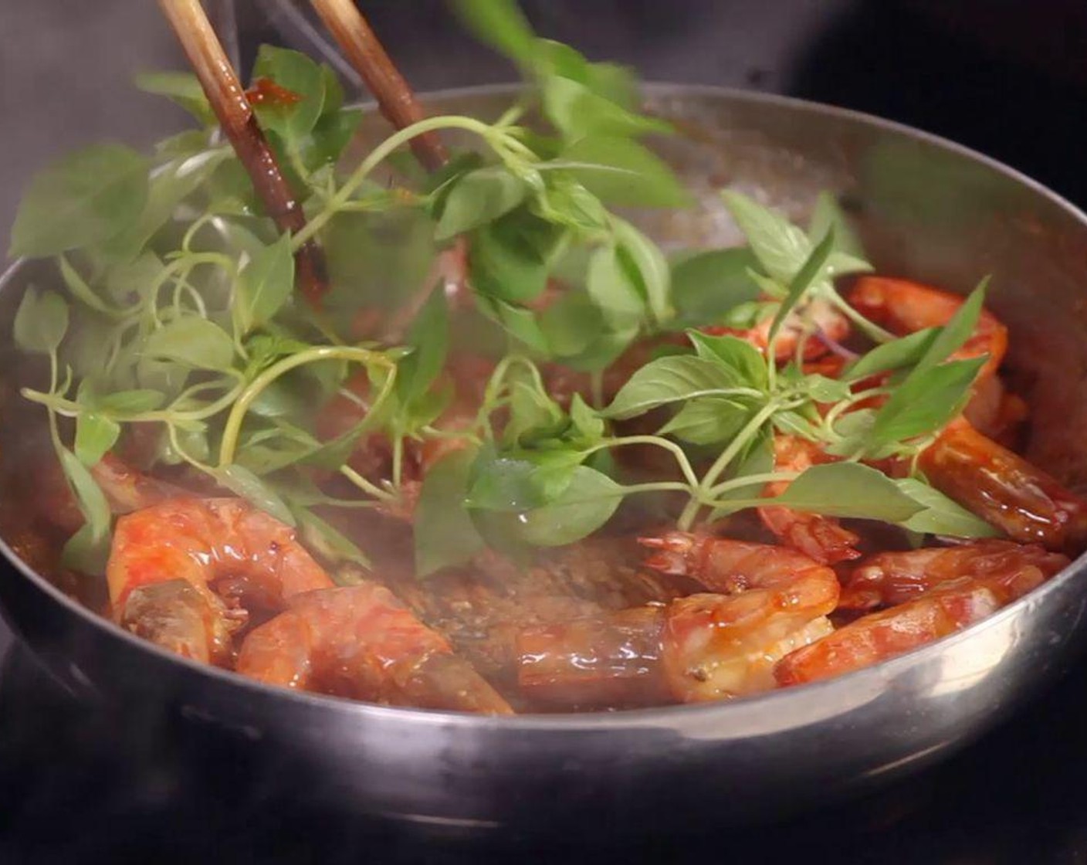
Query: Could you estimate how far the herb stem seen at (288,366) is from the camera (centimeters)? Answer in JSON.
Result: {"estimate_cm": 55}
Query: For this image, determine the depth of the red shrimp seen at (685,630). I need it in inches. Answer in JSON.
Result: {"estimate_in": 20}
